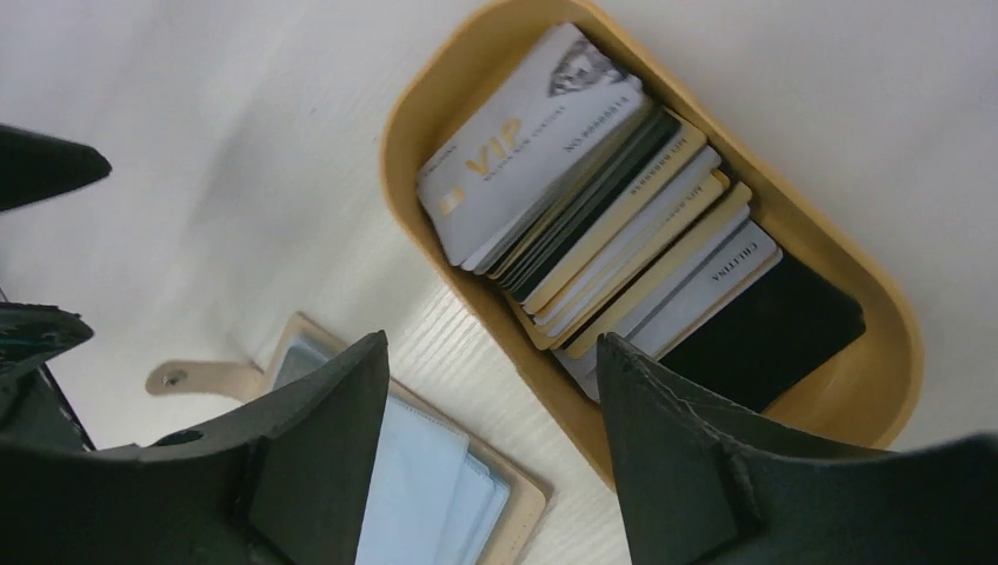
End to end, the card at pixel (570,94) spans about 8.5 cm.
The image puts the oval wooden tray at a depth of 16.1 cm.
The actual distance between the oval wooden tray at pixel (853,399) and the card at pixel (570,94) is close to 13.5 cm.
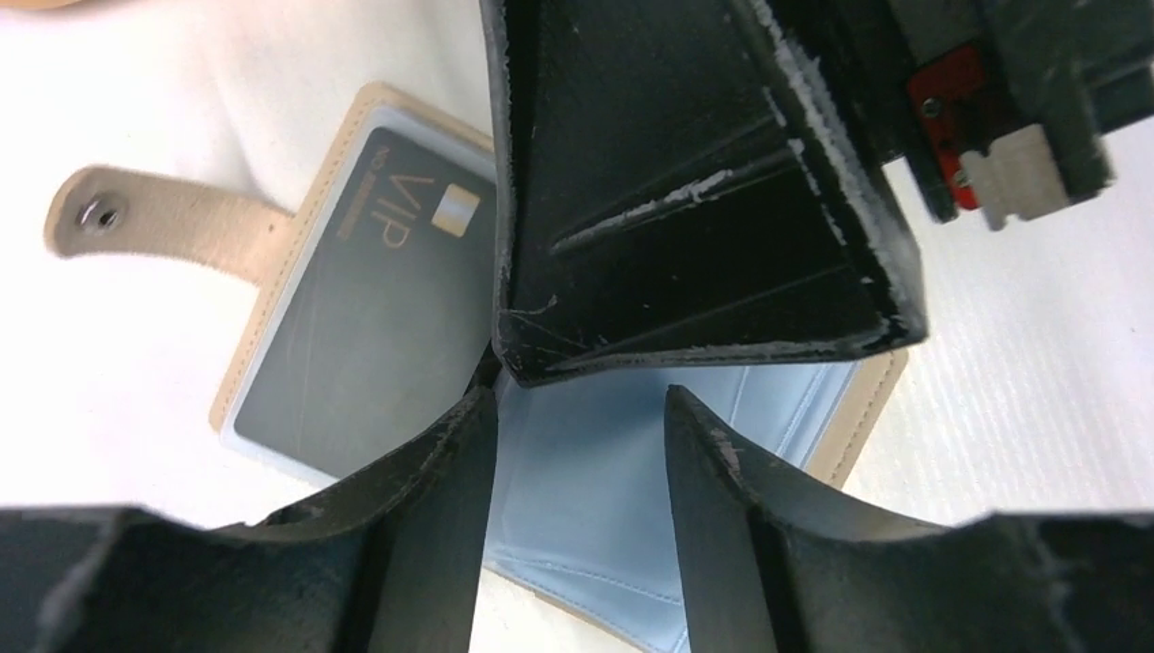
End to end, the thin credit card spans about 8.7 cm.
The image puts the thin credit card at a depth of 15.1 cm.
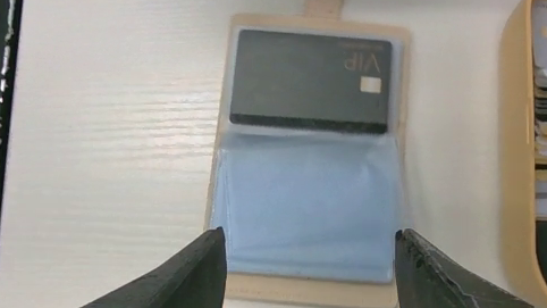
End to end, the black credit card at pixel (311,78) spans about 8.8 cm.
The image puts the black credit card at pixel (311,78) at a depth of 27.3 cm.
